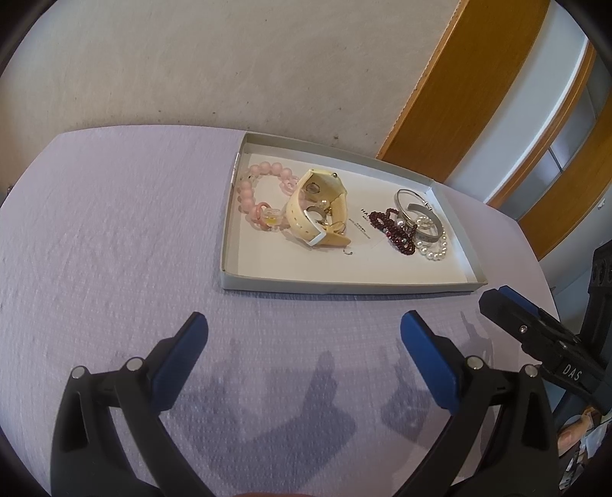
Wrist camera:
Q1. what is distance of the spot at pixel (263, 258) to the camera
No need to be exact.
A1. 19 centimeters.

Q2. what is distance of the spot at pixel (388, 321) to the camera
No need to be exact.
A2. 19 centimeters.

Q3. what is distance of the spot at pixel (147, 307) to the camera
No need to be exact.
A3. 14 centimeters.

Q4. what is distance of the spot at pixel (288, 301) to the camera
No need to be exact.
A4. 18 centimeters.

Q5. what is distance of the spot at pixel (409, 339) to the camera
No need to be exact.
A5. 10 centimeters.

